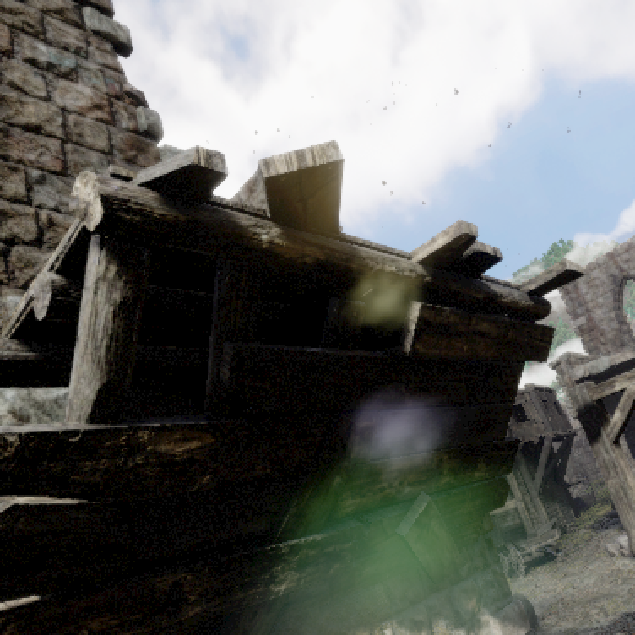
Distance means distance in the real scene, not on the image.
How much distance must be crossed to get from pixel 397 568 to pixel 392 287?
3035 mm

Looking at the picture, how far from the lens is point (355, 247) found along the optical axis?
4.09m

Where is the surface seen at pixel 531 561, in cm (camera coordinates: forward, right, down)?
(2208, 946, 1080)

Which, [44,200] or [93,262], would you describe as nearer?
[93,262]

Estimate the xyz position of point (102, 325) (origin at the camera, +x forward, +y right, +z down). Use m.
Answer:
(3.10, -1.13, 0.06)

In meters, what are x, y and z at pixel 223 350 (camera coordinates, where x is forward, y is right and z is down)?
(3.60, -0.58, 0.23)

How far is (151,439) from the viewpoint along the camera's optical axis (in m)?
3.33

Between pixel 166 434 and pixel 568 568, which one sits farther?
pixel 568 568

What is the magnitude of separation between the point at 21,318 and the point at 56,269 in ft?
2.28

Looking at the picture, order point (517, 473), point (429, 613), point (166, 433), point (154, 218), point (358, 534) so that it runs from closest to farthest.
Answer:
point (154, 218), point (166, 433), point (358, 534), point (429, 613), point (517, 473)

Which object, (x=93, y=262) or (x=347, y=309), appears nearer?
(x=93, y=262)

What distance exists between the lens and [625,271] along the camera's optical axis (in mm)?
22395

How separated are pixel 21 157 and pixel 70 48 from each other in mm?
1743

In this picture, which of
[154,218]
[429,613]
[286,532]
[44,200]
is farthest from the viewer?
[429,613]

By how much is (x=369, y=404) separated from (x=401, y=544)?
1698 millimetres

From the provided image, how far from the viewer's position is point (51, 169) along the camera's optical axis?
532cm

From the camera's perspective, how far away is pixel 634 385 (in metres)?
6.61

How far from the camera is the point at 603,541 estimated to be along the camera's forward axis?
63.0 ft

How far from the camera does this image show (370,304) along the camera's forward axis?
17.3 feet

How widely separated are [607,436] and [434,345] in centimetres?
388

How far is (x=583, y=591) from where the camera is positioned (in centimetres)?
1388

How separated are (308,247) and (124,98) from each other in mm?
3787

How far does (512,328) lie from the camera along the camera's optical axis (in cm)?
573
